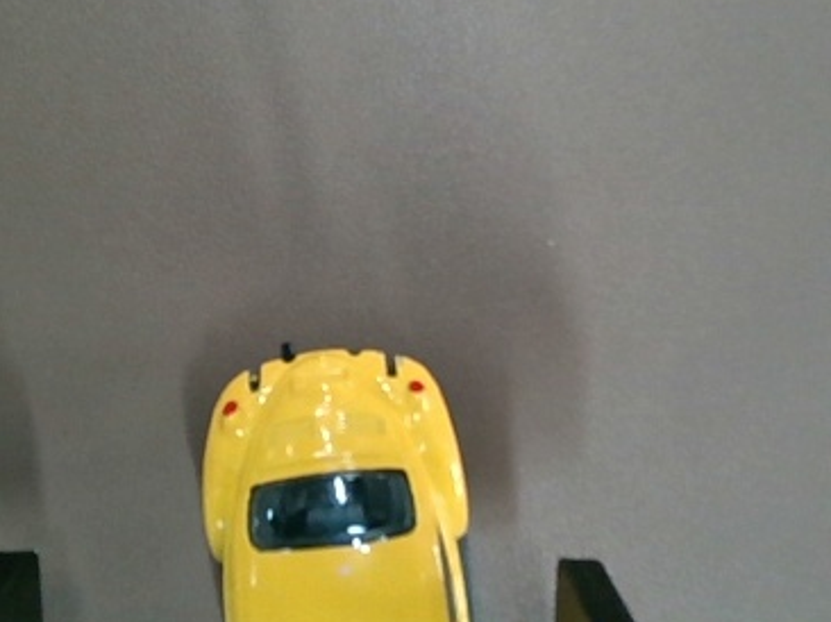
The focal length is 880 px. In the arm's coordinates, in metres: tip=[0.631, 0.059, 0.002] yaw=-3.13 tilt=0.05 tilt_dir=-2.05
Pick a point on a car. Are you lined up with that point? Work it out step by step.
Car: at (348, 598)
Where the gripper would land: (306, 577)
Error right in the image ≈ 0.007 m
Error up in the image ≈ 0.008 m (measured parallel to the ground, though from here the point appears below the landing spot)
Image right, in the arm's axes = (cos(yaw), sin(yaw)) = (cos(-3.13), sin(-3.13)) = (-1.000, -0.012)
Image up, in the arm's axes = (-sin(yaw), cos(yaw)) = (0.012, -1.000)
Move = error right · image right + error up · image up = 0.007 · (-1.000, -0.012) + 0.008 · (0.012, -1.000) = (-0.007, -0.008) m
New position = tip + move = (0.631, 0.059) + (-0.007, -0.008) = (0.624, 0.051) m
Distance to move = √((-0.007)² + (-0.008)²) = 0.011 m
Lined up (within 0.02 m)? 0.011 < 0.02, so yes
